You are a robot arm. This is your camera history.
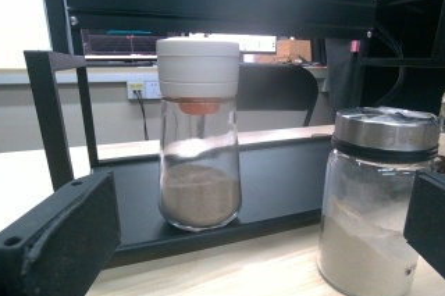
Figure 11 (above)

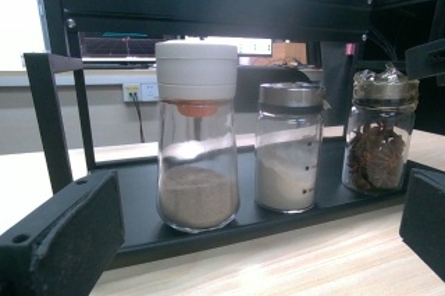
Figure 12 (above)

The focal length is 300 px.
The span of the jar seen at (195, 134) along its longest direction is 14.3cm.
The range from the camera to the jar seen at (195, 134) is 22.4cm.
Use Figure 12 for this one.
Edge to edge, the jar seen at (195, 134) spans 5.9cm.
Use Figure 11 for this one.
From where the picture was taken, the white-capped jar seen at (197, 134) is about 22.3cm away.
